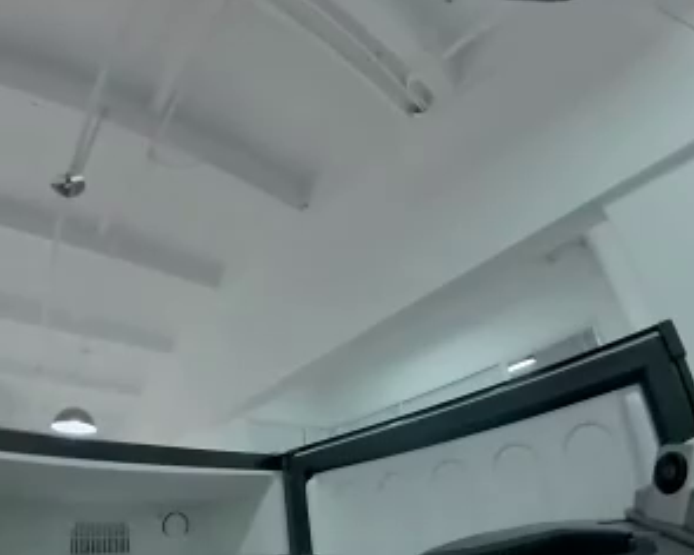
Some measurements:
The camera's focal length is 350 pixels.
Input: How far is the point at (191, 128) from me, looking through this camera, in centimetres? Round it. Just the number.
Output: 275
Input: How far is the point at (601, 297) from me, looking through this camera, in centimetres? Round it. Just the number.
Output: 342
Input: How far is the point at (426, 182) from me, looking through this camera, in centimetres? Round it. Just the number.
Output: 292
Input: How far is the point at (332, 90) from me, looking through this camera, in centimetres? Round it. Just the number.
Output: 280
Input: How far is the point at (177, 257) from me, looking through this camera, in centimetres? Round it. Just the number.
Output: 373
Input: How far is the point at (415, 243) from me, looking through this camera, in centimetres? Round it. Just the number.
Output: 288
